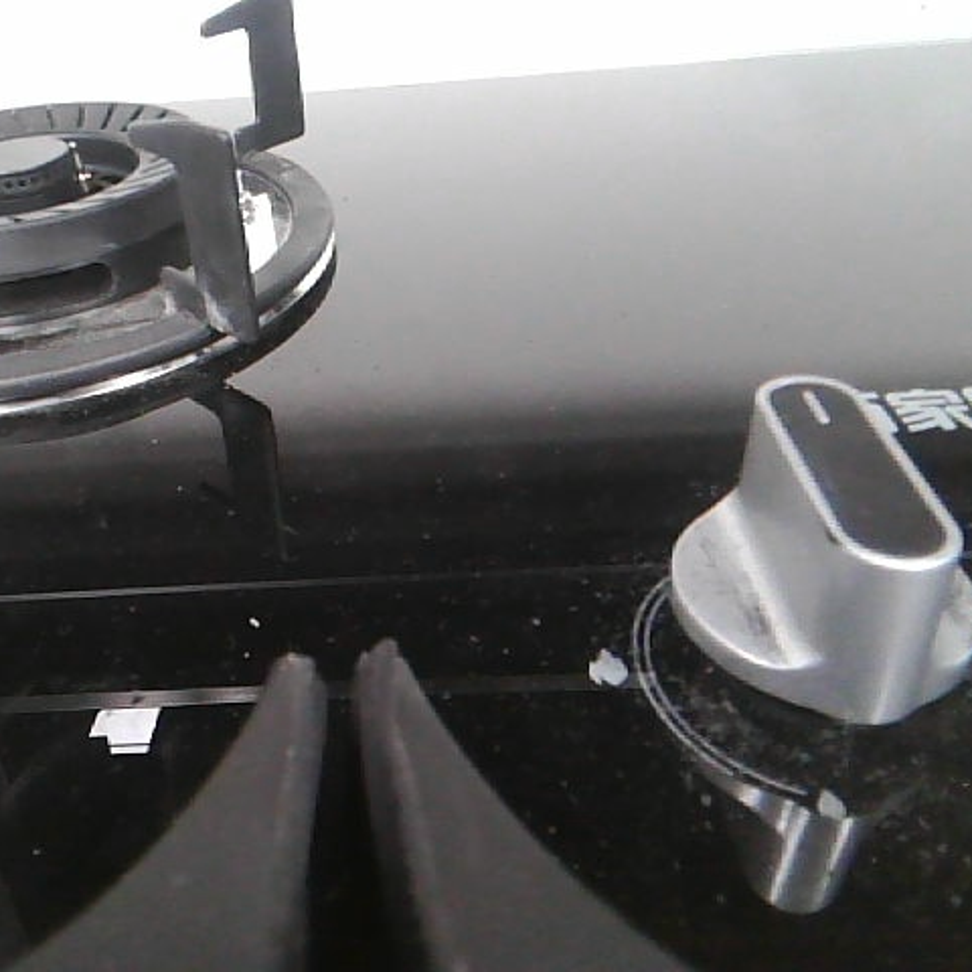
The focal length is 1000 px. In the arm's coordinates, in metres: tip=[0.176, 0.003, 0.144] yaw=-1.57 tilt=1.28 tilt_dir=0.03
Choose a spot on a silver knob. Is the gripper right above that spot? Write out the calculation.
Silver knob: pixel (825, 549)
Where the gripper would land: (349, 883)
Gap right in the image ≈ 0.065 m
Gap up in the image ≈ 0.026 m
Image right, in the arm's axes = (cos(yaw), sin(yaw)) = (cos(-1.57), sin(-1.57)) = (0.001, -1.000)
Image up, in the arm's axes = (-sin(yaw), cos(yaw)) = (1.000, 0.001)
Move = gap right × image right + gap up × image up = 0.065 × (0.001, -1.000) + 0.026 × (1.000, 0.001) = (0.026, -0.065) m
New position = tip + move = (0.176, 0.003) + (0.026, -0.065) = (0.202, -0.062) m
Distance to move = √(0.026² + (-0.065)²) = 0.070 m
Lined up (within 0.02 m)? 0.070 ≥ 0.02, so no
